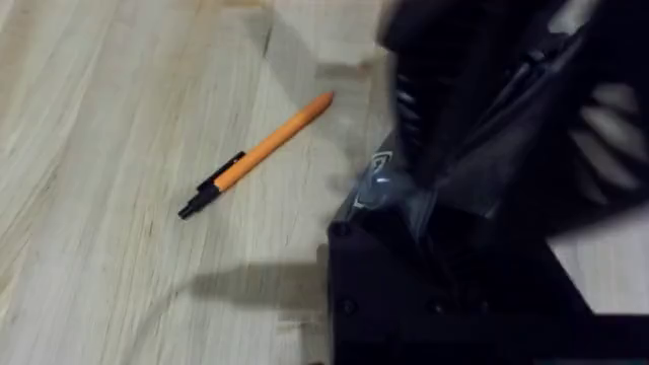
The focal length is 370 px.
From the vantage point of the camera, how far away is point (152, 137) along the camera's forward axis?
28.7 cm

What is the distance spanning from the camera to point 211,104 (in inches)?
11.61

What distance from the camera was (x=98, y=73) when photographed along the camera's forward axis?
1.000 ft

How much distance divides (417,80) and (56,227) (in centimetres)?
26.8

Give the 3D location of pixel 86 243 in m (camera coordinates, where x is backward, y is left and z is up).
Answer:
(-0.263, 0.167, -0.041)

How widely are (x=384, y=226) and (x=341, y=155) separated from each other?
0.123 m

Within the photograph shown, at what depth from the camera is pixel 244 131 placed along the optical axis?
288mm

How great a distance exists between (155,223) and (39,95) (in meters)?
0.152

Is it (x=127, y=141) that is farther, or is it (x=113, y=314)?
(x=127, y=141)

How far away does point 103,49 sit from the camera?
31.2 cm

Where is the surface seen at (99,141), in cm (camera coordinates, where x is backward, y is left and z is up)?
(-28.6, 17.2, 3.5)

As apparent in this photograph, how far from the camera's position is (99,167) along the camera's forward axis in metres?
0.280

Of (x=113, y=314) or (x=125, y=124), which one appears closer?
(x=113, y=314)

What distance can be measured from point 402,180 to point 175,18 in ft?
0.843

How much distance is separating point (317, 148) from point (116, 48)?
0.194 m

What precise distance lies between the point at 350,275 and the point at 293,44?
23.2cm

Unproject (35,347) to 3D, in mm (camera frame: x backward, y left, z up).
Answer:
(-243, 188, -106)

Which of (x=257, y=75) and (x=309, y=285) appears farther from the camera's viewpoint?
(x=257, y=75)

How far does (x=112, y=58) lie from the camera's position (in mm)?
309

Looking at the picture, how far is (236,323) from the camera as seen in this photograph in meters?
0.246

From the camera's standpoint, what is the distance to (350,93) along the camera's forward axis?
0.974ft
